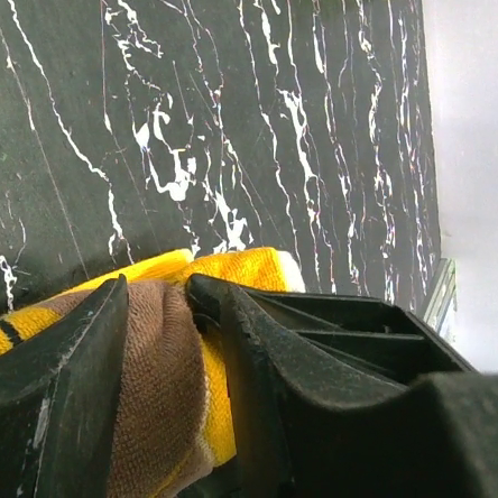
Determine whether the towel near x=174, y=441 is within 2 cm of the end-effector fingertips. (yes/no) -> no
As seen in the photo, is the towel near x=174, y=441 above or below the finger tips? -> below
